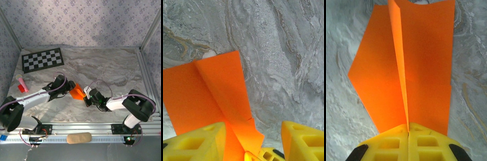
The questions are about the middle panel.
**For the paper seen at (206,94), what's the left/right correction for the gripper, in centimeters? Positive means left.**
+5.1

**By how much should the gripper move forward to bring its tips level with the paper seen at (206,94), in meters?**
0.062

